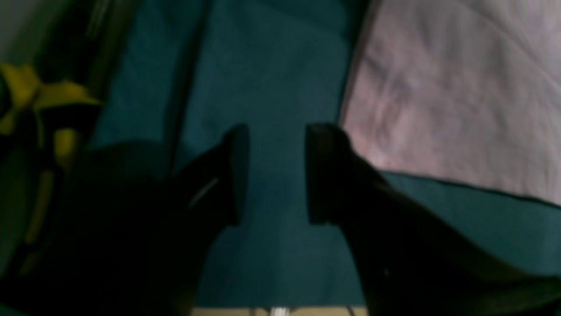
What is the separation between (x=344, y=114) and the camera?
0.16 m

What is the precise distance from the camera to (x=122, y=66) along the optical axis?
0.383ft

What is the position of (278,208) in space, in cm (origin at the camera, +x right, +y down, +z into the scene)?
(-0.4, 3.0, 14.9)

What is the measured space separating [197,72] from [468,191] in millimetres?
227

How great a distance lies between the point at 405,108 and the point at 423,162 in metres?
0.04

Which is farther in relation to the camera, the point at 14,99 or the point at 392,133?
the point at 392,133

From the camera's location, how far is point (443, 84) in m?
0.18

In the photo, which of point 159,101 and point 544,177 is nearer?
point 159,101

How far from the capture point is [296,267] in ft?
0.51

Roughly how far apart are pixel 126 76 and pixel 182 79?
26mm

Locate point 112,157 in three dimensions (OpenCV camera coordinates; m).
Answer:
(-0.084, -0.002, 0.116)

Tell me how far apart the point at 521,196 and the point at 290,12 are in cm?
26.3

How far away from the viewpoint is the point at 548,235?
23.9 cm

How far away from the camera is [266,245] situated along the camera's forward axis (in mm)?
149

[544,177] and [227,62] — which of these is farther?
[544,177]

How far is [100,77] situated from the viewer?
11.4 centimetres

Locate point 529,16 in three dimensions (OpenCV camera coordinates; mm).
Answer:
(228, -135, 217)

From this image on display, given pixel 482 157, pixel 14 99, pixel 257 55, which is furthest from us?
pixel 482 157

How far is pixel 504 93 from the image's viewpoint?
8.13 inches

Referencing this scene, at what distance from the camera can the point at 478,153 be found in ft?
0.65

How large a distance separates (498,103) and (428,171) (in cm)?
9.8

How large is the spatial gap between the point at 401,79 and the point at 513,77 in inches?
4.95

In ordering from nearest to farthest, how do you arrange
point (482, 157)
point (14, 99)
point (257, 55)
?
point (14, 99), point (257, 55), point (482, 157)
